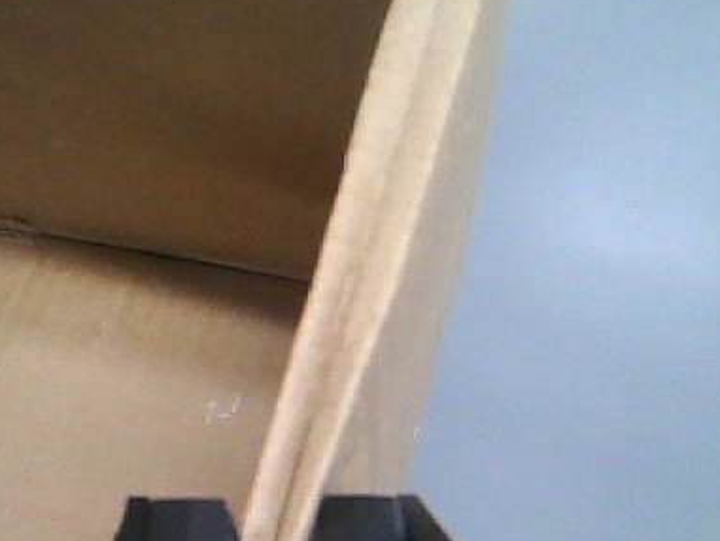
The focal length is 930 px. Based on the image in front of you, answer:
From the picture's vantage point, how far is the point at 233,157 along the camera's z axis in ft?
0.954

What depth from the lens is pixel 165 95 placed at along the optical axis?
273 mm

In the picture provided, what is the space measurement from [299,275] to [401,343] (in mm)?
215

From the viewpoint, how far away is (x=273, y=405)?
0.356 meters

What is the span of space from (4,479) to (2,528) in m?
0.017

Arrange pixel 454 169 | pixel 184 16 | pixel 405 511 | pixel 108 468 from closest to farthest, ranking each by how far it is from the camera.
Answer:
pixel 405 511
pixel 454 169
pixel 184 16
pixel 108 468

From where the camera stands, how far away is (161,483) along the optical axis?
303 millimetres

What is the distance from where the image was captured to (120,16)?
0.804 feet

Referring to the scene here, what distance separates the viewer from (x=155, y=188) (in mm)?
311

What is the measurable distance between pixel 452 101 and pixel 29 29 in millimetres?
181

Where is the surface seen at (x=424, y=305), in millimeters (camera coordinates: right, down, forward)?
(11, 6, 157)

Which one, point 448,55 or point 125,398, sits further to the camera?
point 125,398

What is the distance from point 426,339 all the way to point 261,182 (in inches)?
4.45

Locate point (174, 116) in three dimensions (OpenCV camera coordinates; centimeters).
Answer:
(-5.6, -4.6, 27.9)

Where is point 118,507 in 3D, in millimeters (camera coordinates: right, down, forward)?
(-79, 78, 300)

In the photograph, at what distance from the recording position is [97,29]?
252 mm

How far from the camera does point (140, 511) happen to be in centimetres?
10.3

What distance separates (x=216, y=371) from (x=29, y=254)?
3.57 inches

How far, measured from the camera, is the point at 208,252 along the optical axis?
341 millimetres

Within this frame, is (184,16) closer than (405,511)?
No

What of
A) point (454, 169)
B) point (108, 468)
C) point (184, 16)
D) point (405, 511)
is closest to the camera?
point (405, 511)

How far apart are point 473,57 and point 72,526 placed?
9.20 inches

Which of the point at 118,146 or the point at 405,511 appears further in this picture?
the point at 118,146
